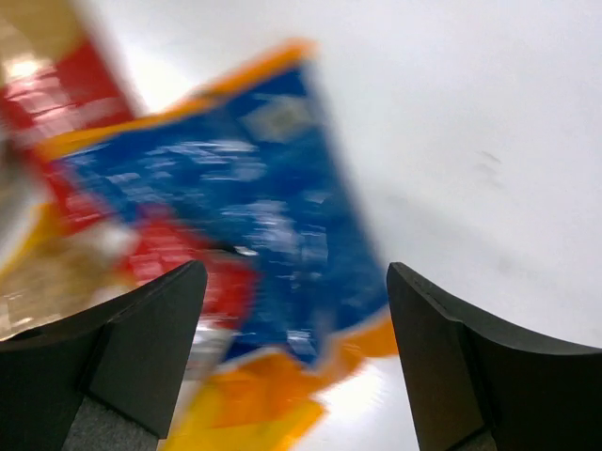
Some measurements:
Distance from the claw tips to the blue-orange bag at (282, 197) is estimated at 10.3 cm.
